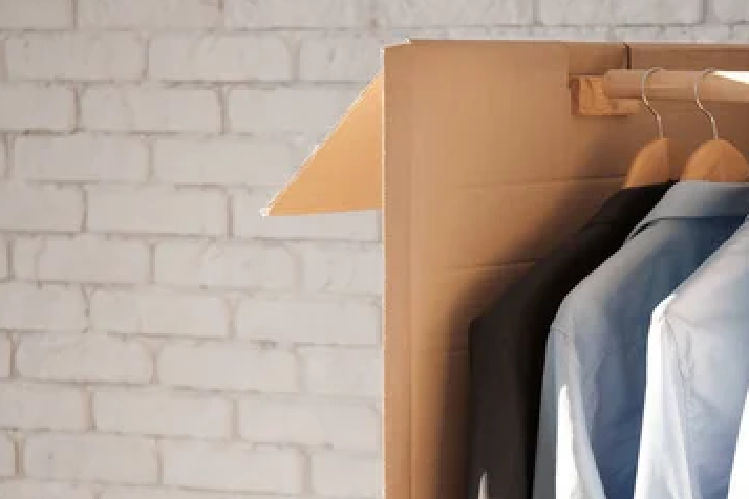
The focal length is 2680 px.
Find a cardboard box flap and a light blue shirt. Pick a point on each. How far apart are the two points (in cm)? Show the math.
Cardboard box flap: at (340, 164), depth ≈ 350.0 cm
Light blue shirt: at (596, 481), depth ≈ 322.0 cm
Offset across the image ≈ 52.2 cm
Depth offset = 350.0 - 322.0 = 28.0 cm
Distance = √(offset across the image² + depth offset²) = √(52.2² + 28.0²) = 59.2 cm
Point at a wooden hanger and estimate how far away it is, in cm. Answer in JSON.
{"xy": [651, 152], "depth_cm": 356.5}
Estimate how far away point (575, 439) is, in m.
3.21
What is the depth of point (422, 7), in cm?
471.0
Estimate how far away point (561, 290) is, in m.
3.33
